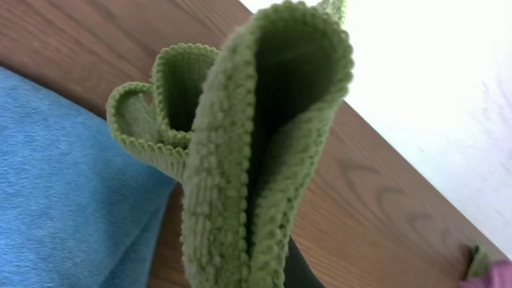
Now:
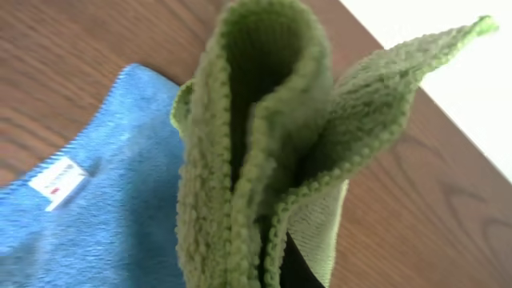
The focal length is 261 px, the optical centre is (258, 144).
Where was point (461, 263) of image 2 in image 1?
[358, 229]
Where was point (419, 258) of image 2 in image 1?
[318, 230]
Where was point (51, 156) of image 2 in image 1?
out of view
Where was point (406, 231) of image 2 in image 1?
[304, 207]
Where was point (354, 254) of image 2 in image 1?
hidden
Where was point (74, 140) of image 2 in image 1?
out of view
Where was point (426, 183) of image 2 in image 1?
[324, 161]
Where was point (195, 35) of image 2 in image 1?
[49, 21]
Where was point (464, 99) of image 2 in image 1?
[354, 83]
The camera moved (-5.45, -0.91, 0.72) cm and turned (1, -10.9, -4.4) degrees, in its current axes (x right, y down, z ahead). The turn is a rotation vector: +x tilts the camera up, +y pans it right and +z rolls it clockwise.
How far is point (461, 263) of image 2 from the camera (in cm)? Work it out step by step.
In image 1: (358, 229)
Lens distortion: small
With the camera's turn undone = (358, 229) rotated by (-1, 10.9, 4.4) degrees = (413, 253)
Disparity in x = 413 - 461 = -48 px
Pixels from centre = 413 - 258 = 155 px
Depth = (focal length * move right - pixels from centre * move ahead) / disparity = (261 * (-5.45) - 155 * 0.72) / (-48) = (-1422.45 - 111.6) / (-48) = -1534.05 / (-48) = 32.0 cm
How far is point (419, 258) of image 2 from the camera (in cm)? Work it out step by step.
In image 1: (318, 230)
Lens distortion: small
With the camera's turn undone = (318, 230) rotated by (-1, 10.9, 4.4) degrees = (366, 247)
Disparity in x = 366 - 419 = -53 px
Pixels from centre = 366 - 258 = 108 px
Depth = (focal length * move right - pixels from centre * move ahead) / disparity = (261 * (-5.45) - 108 * 0.72) / (-53) = (-1422.45 - 77.76) / (-53) = -1500.21 / (-53) = 28.3 cm
